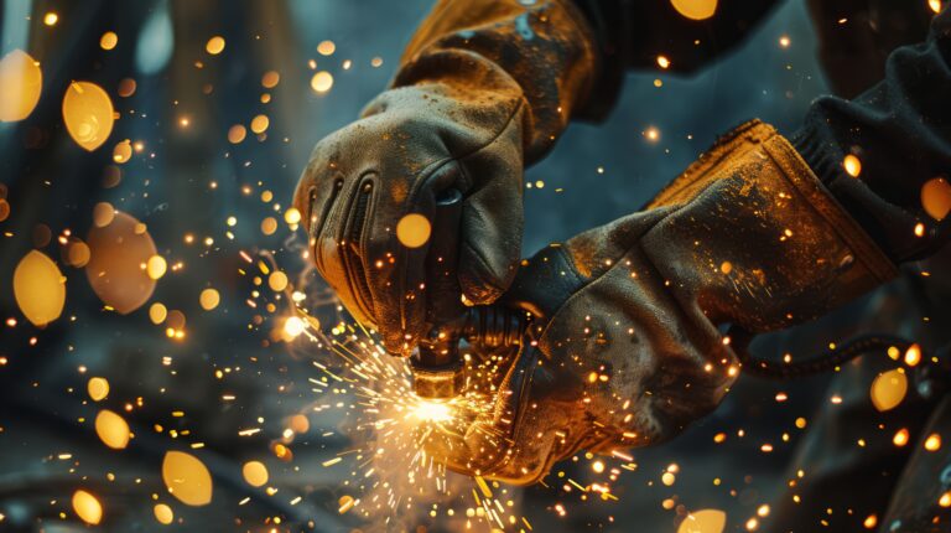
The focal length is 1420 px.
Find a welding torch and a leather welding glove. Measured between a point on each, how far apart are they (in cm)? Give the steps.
Welding torch: pixel (455, 315), depth ≈ 85.1 cm
Leather welding glove: pixel (661, 308), depth ≈ 86.2 cm
Offset across the image ≈ 12.5 cm
Depth offset = 86.2 − 85.1 = 1.1 cm
Distance = √(offset across the image² + depth offset²) = √(12.5² + 1.1²) = 12.5 cm
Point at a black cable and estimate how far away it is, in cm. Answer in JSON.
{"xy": [815, 360], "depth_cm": 96.9}
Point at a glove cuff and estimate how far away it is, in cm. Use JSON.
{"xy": [759, 237], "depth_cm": 86.5}
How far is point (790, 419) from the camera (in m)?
1.087
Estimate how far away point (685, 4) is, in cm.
112.6
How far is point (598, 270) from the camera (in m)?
0.869
